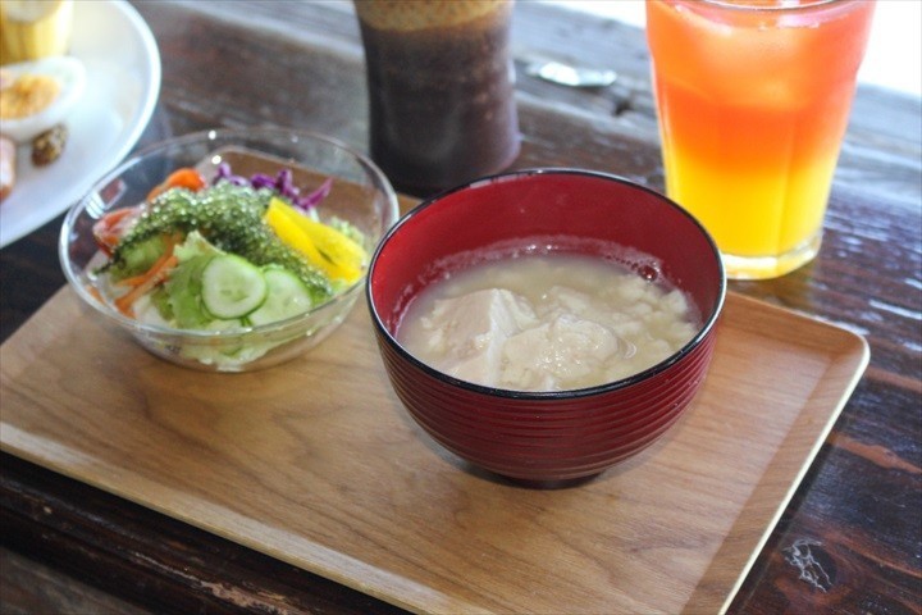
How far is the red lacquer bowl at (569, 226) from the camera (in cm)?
42.4
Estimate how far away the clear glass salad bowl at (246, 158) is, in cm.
56.1
